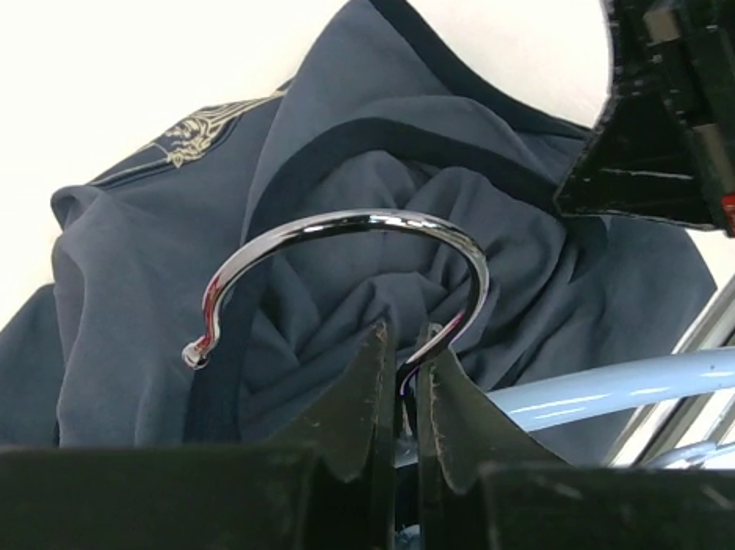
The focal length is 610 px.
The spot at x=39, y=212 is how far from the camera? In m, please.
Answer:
0.323 meters
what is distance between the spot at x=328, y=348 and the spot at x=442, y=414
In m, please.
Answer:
0.177 meters
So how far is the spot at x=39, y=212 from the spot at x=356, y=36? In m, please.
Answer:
0.186 meters
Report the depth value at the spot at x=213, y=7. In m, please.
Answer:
0.357 meters
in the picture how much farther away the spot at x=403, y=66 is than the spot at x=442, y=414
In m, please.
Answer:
0.224 meters
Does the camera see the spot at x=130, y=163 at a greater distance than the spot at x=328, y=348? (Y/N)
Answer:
Y
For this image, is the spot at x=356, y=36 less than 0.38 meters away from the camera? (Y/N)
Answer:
Y
